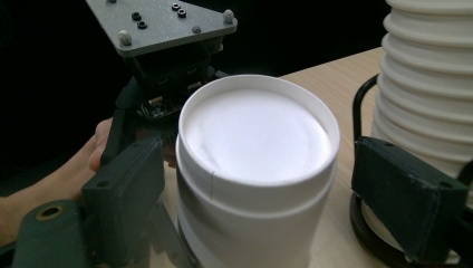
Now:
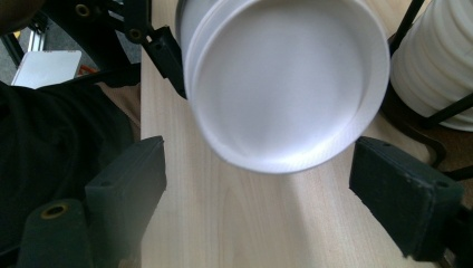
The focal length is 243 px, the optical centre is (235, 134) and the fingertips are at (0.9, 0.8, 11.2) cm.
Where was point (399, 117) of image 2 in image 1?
[383, 254]
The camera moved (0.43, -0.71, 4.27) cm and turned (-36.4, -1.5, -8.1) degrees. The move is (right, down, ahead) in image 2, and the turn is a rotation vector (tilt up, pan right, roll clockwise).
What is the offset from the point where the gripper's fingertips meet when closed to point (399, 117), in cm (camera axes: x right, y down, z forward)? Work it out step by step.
Match in image 1: (383, 254)
Lens distortion: small, but the point shifts too little to triangulate reliably
Depth by eye ~ 17.1 cm
Right of the camera ~ 11.7 cm
Down from the camera ~ -1.2 cm
From the fingertips = (right, down, depth) - fingertips = (11.7, -1.2, 17.1) - (0.9, 0.8, 11.2) = (10.8, -2.0, 5.9) cm
Is that point where the fingertips would close? no
